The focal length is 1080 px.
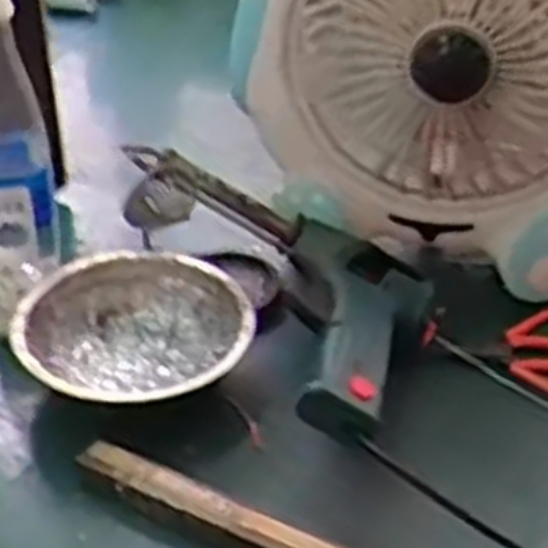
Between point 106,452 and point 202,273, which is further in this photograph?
point 202,273

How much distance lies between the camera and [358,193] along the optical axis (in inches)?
25.57

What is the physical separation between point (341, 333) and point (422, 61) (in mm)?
153

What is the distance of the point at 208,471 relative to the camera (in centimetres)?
55.5

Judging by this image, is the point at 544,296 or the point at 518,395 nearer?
the point at 518,395

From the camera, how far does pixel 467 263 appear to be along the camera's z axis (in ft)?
2.23

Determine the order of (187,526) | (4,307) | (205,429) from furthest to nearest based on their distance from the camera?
1. (4,307)
2. (205,429)
3. (187,526)

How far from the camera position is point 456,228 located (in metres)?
0.65

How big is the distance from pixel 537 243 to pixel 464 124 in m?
0.08

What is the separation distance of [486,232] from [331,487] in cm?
20.5

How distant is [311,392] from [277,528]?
6.7 cm

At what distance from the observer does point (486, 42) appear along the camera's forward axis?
575 mm

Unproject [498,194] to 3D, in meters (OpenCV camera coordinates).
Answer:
(0.131, -0.046, 0.648)

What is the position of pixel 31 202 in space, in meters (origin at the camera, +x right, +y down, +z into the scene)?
(-0.143, -0.042, 0.628)

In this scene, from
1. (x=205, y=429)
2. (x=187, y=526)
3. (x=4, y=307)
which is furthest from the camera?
(x=4, y=307)

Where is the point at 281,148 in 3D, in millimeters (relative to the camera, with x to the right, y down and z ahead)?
(4, -75, 654)

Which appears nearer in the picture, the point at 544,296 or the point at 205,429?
the point at 205,429

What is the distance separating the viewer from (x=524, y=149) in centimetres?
62.1

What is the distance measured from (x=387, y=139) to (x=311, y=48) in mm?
101

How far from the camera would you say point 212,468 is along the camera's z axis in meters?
0.56

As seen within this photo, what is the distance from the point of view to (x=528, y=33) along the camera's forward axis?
1.892 feet

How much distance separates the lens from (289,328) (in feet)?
2.00

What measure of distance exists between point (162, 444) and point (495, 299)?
0.810 feet
